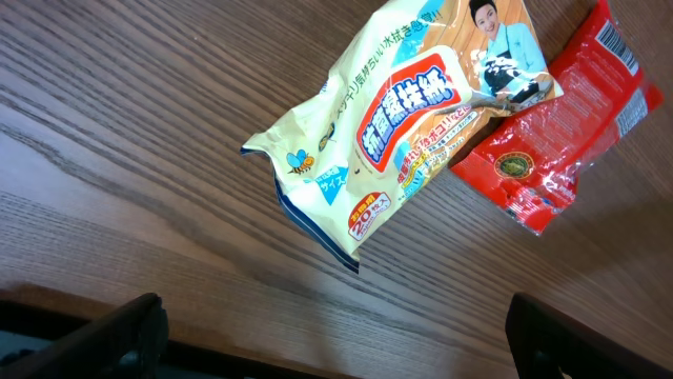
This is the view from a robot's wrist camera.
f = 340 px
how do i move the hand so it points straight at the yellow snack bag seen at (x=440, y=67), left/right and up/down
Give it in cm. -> 6.4 centimetres to the right and 4.8 centimetres up.
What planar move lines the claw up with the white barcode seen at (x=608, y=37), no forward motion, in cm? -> 19.8 centimetres to the right and 6.4 centimetres up.
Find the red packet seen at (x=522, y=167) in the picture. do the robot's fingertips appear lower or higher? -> Lower.
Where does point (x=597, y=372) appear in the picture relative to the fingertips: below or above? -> Below.
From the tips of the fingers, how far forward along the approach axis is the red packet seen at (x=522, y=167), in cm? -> Approx. 18.1 centimetres.
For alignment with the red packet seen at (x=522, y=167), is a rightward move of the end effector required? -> Yes.
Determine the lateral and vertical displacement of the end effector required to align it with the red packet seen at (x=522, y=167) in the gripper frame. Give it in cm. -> 14.7 centimetres to the right and 3.1 centimetres down.
